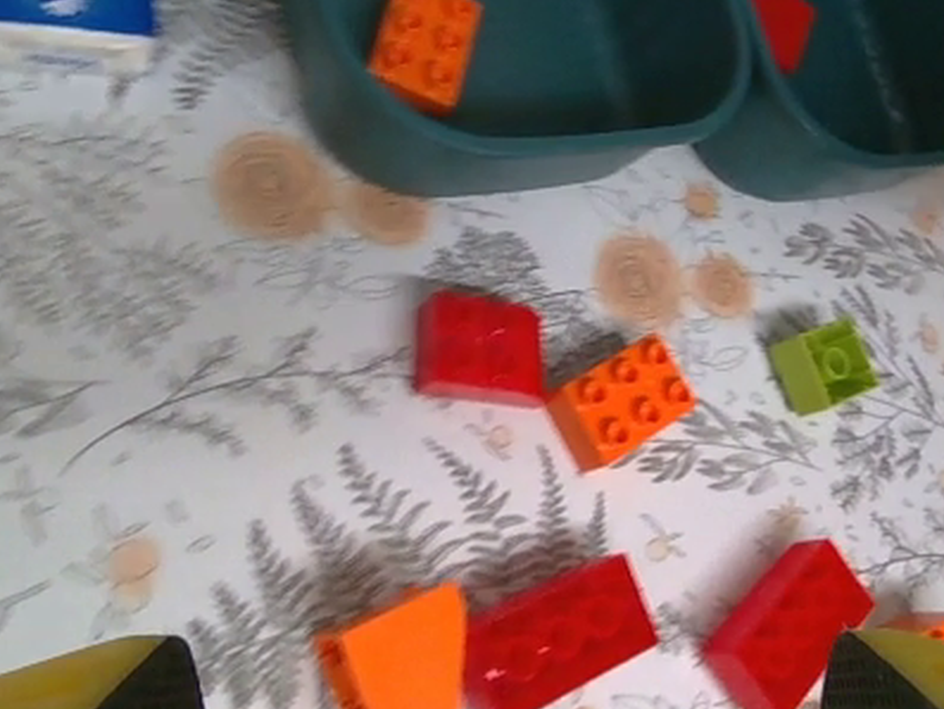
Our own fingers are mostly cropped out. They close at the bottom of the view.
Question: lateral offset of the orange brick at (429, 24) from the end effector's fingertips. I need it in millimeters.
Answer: Left: 26mm.

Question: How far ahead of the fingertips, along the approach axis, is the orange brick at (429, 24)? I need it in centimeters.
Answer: 27.9cm.

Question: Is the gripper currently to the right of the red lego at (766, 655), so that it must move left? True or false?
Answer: False.

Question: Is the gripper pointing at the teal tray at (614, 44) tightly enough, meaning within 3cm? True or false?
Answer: False.

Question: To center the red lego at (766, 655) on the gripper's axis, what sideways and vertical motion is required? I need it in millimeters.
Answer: Right: 93mm, then down: 167mm.

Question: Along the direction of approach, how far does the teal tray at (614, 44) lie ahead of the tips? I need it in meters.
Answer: 0.333m.

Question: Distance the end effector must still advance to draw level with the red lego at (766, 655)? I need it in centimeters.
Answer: 17.1cm.

